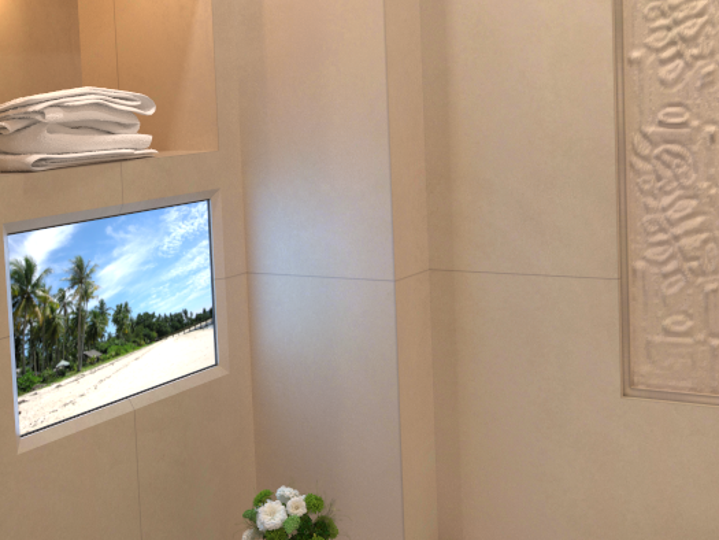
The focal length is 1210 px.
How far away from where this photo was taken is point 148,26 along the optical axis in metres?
2.62

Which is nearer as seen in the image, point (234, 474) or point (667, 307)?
point (667, 307)

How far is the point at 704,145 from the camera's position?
2.30 metres

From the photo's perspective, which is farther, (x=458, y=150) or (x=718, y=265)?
(x=458, y=150)

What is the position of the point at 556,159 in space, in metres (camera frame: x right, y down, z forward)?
(0.40, -0.22, 2.43)

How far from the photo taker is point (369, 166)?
8.15ft

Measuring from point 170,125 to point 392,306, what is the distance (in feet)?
2.06

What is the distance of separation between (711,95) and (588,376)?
62cm

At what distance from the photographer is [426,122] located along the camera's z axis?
2567 mm

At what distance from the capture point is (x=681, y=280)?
2.37 m

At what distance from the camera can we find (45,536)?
221cm

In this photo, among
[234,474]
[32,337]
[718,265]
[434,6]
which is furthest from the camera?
[234,474]

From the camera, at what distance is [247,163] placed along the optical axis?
2639 mm

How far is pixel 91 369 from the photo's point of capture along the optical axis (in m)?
2.31

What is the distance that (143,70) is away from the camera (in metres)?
2.65

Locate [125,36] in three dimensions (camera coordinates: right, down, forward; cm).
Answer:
(-52, -51, 266)

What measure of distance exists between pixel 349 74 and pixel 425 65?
0.59 feet

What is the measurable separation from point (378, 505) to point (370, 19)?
101 centimetres

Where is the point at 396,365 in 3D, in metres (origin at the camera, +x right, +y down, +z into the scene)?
(0.08, 0.19, 2.52)

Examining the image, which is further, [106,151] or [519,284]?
[519,284]

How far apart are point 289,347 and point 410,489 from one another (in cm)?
40

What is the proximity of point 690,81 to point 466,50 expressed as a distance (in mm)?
470

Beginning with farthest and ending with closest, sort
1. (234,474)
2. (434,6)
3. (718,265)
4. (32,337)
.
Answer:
1. (234,474)
2. (434,6)
3. (718,265)
4. (32,337)
